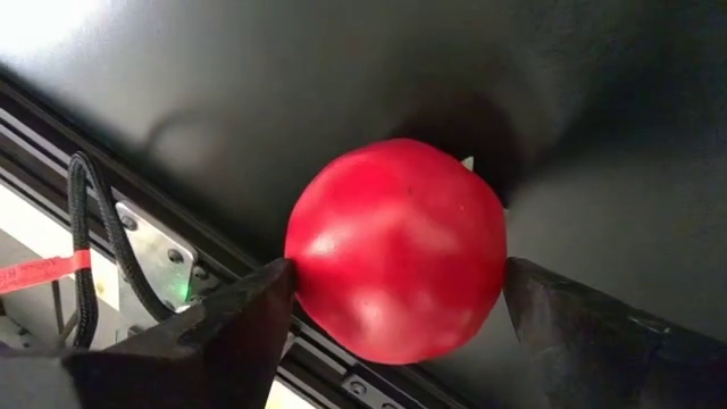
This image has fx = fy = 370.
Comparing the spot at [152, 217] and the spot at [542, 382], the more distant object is the spot at [152, 217].
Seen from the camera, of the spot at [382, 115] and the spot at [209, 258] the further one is the spot at [209, 258].
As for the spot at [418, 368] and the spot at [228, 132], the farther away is the spot at [418, 368].
